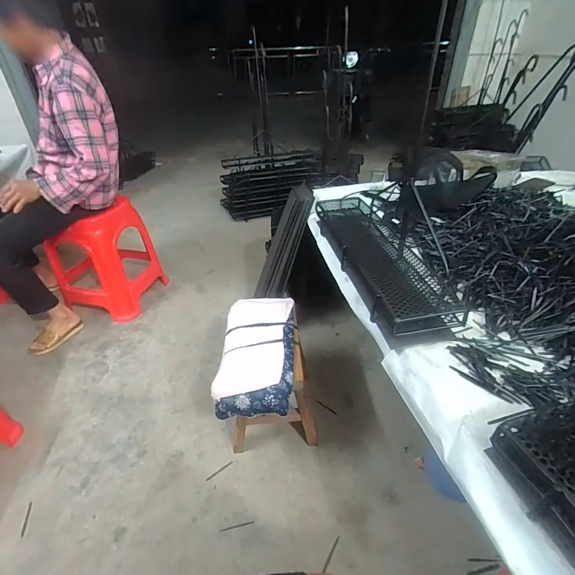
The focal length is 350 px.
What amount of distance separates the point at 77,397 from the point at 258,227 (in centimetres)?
135.3

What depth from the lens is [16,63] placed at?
2006 mm

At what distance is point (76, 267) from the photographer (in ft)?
5.569

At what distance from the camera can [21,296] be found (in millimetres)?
1344

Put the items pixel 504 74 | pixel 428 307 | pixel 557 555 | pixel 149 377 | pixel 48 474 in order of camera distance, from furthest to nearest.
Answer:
pixel 504 74
pixel 149 377
pixel 48 474
pixel 428 307
pixel 557 555

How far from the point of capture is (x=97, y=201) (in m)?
1.330

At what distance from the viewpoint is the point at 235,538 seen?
85.1 cm

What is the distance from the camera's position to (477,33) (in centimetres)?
224.1

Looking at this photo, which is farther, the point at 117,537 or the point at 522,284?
the point at 117,537

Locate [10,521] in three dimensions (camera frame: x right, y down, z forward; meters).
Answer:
(-0.723, 0.613, 0.877)

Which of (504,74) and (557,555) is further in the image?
(504,74)

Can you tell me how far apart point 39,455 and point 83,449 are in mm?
127

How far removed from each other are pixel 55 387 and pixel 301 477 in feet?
3.027

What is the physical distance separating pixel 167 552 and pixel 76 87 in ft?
4.393

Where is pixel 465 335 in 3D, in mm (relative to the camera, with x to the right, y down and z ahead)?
(361, 99, 701)

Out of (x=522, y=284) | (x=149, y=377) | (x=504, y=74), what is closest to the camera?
(x=522, y=284)

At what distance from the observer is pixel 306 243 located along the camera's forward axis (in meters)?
1.550

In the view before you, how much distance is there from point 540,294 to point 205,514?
3.190 ft

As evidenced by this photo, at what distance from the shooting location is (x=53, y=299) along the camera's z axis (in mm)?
1378

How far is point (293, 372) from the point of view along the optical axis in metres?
0.879

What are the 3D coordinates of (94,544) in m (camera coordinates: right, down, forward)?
(-0.484, 0.647, 0.838)

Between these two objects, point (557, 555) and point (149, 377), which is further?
point (149, 377)

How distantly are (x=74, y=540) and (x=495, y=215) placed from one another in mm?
1409
